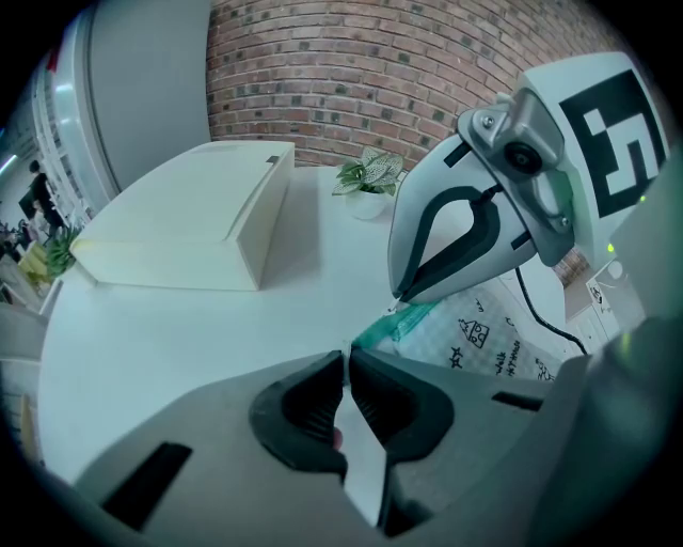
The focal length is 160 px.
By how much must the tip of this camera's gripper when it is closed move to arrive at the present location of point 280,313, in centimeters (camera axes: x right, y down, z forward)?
(-5.8, -2.1, 1.1)

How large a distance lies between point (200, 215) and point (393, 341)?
17.6 centimetres

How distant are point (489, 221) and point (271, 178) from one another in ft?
0.629

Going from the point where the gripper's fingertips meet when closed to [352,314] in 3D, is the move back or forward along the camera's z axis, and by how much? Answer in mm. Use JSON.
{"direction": "forward", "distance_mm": 21}

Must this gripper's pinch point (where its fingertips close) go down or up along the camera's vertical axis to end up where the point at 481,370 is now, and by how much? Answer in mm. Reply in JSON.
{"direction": "down", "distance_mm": 32}

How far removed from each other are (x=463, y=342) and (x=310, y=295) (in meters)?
0.132

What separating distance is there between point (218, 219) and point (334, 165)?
73.3 cm

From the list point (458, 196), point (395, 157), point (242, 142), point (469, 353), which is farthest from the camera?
point (242, 142)

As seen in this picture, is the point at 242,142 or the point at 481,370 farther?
the point at 242,142

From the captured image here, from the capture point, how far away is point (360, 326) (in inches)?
4.92

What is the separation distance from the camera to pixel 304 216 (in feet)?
0.677

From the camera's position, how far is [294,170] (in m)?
0.315

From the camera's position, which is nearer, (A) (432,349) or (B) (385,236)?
(A) (432,349)

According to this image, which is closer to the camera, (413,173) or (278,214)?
(413,173)

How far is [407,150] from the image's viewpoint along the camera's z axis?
55.8 cm

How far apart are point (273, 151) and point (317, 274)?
212 millimetres

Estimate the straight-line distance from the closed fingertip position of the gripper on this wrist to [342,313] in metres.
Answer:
0.029

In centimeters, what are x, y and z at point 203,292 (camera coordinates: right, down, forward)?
(-12.5, 1.8, 11.8)

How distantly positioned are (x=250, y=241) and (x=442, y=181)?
129mm

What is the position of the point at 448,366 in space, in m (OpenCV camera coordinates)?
(0.085, 0.077, 0.106)

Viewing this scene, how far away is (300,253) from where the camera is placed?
16.3 centimetres

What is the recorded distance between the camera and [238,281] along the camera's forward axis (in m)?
0.115

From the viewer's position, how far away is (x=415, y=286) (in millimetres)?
113

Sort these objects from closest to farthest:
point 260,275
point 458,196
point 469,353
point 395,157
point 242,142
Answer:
1. point 458,196
2. point 469,353
3. point 260,275
4. point 395,157
5. point 242,142

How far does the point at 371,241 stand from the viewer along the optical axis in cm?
19.3

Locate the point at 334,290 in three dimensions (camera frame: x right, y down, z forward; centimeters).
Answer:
(-0.8, 1.6, 14.3)

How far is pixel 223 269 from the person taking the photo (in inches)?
4.03
